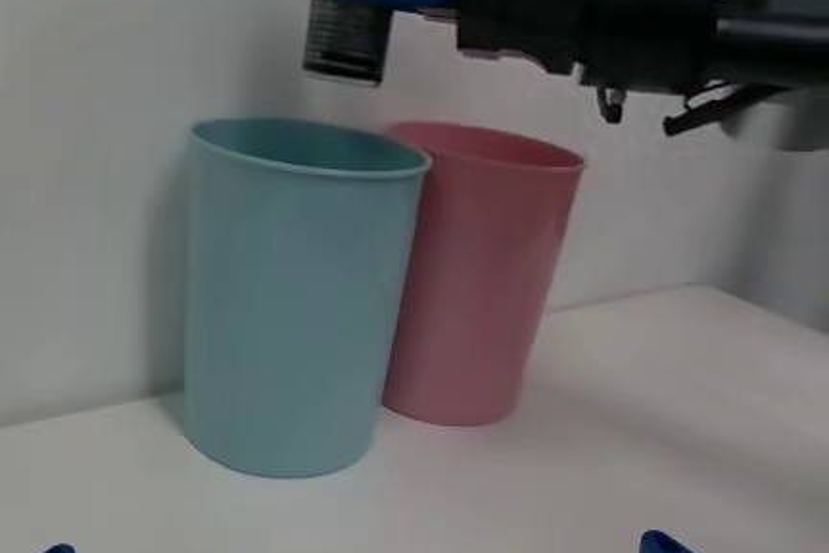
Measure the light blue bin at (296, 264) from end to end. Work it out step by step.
Real span ≈ 25.7 cm
Edges: (302, 475), (310, 124)
Apparent span = √((310 − 302)² + (475 − 124)²) = 351 px
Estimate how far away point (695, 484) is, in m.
0.554
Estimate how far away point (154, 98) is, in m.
0.508
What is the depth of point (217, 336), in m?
0.474
